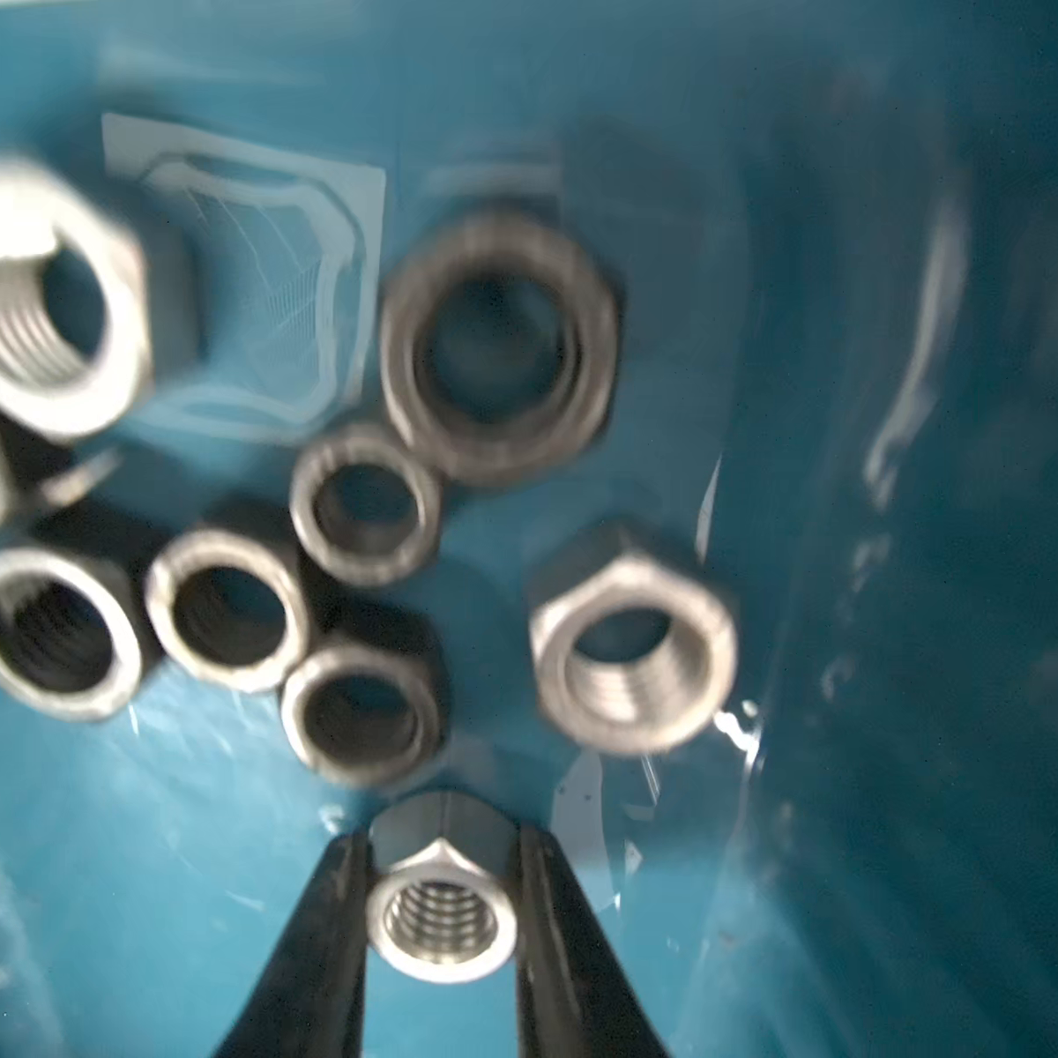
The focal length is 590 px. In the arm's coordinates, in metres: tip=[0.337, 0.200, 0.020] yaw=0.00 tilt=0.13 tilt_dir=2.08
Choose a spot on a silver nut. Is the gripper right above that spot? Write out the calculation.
Silver nut: pixel (440, 907)
Spot straight below the gripper: (454, 867)
Offset right in the image ≈ -0.002 m
Offset up in the image ≈ -0.003 m
Image right, in the arm's axes = (cos(yaw), sin(yaw)) = (cos(0.00), sin(0.00)) = (1.000, 0.000)
Image up, in the arm's axes = (-sin(yaw), cos(yaw)) = (0.000, 1.000)
Move = offset right · image right + offset up · image up = -0.002 · (1.000, 0.000) + (-0.003) · (0.000, 1.000) = (-0.002, -0.003) m
Goal = tip + move = (0.337, 0.200) + (-0.002, -0.003) = (0.335, 0.197) m
Length of the move = √((-0.002)² + (-0.003)²) = 0.004 m
Lined up (within 0.02 m)? 0.004 < 0.02, so yes
